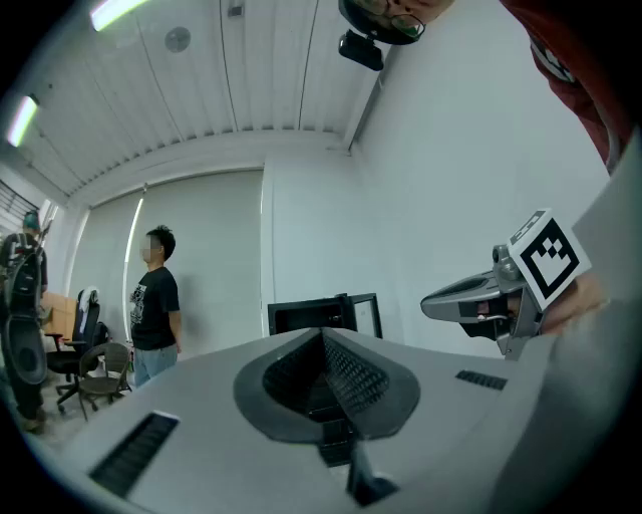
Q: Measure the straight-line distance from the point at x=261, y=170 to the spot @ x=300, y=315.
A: 1.79 m
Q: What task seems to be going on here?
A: Someone seems to be handling or testing hand-held grippers at a white table, but no object is clearly being picked up.
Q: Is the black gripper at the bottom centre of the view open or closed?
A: The gripper looks closed, with its two jaws meeting at the tip.
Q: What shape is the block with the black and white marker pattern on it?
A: A cube
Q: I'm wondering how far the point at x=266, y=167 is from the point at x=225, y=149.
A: 0.72 m
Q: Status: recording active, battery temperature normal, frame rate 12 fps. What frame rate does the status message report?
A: 12 fps
